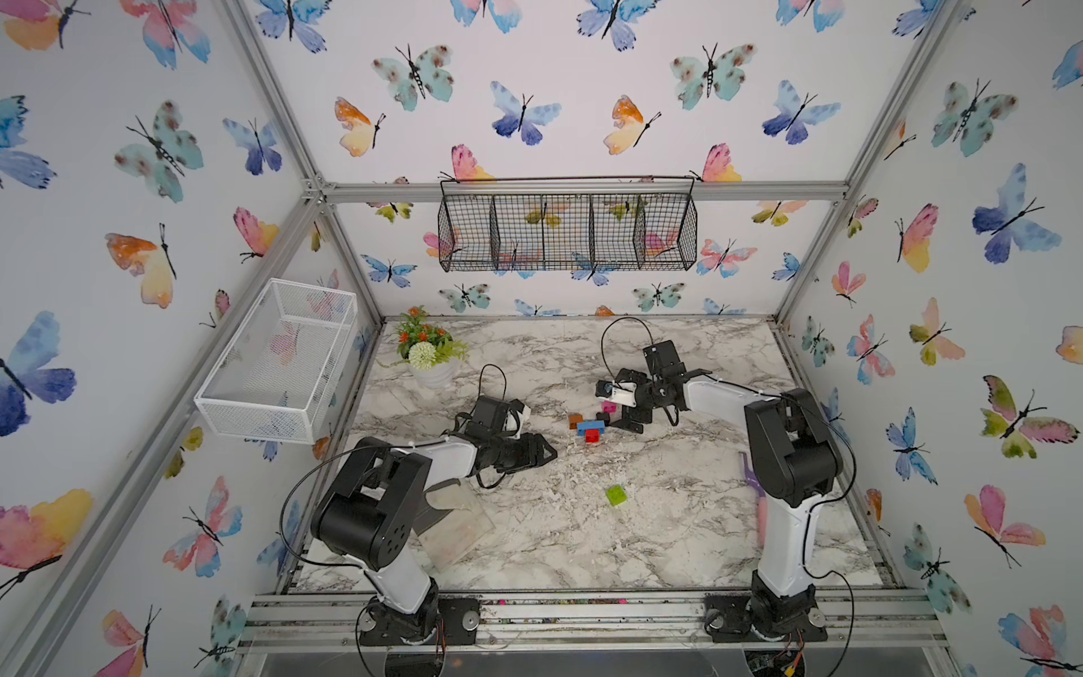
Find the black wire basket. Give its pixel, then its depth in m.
(507, 223), 0.999 m
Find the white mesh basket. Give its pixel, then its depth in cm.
(285, 355), 88.8 cm
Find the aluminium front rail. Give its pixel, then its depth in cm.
(884, 619), 76.6 cm
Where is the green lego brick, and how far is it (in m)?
(616, 495), 0.892 m
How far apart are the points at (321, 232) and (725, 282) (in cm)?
103.7
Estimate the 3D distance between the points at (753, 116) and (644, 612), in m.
0.976
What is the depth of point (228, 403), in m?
0.598
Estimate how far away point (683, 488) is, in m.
0.919
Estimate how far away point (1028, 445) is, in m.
0.602
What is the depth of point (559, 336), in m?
1.195
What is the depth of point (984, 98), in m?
0.669
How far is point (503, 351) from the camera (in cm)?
116.3
